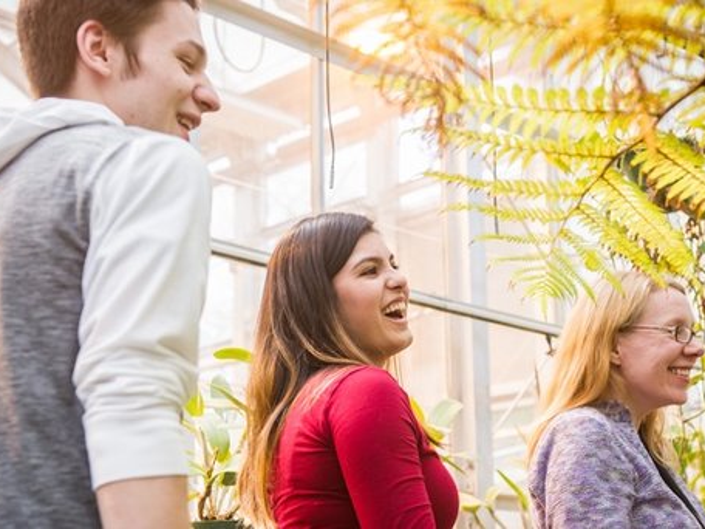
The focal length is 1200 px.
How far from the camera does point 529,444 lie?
2.14m

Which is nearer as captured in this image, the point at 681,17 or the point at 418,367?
the point at 681,17

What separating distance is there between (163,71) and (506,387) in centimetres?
440

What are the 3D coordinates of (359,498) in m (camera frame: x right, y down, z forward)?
(0.01, 0.30, 1.56)

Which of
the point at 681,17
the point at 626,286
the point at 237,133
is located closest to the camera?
the point at 681,17

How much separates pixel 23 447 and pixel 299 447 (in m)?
0.81

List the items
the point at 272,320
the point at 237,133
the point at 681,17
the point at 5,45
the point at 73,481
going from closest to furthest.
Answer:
1. the point at 681,17
2. the point at 73,481
3. the point at 272,320
4. the point at 5,45
5. the point at 237,133

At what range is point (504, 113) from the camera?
84cm

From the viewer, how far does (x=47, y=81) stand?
1.04m

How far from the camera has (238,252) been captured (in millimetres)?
3974

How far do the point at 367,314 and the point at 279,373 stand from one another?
0.54 ft

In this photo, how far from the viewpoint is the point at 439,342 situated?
16.4ft

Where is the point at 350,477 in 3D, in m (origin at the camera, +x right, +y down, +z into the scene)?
(0.00, 0.28, 1.57)

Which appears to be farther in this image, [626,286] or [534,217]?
[626,286]

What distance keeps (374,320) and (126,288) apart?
104 centimetres

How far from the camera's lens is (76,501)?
0.85 meters

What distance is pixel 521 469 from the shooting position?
5125mm

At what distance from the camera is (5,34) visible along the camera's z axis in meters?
3.64

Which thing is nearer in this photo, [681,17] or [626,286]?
[681,17]

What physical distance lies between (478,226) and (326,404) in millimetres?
3480

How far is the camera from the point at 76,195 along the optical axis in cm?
91

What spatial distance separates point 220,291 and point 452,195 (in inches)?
49.7

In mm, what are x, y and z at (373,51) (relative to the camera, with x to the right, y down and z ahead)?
(13, -132, 747)
